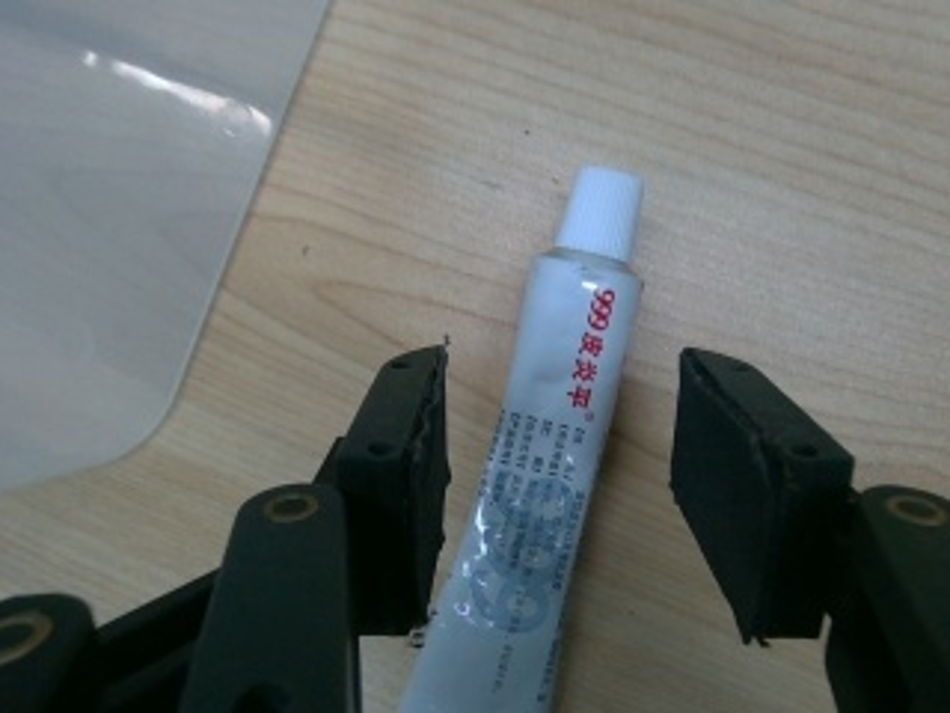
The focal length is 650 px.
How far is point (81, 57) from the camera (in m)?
0.147
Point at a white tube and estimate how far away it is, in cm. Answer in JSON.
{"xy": [491, 640], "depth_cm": 11.7}
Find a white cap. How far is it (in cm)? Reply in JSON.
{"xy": [601, 215], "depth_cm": 12.0}
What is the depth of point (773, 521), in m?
0.071
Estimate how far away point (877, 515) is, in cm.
6.5
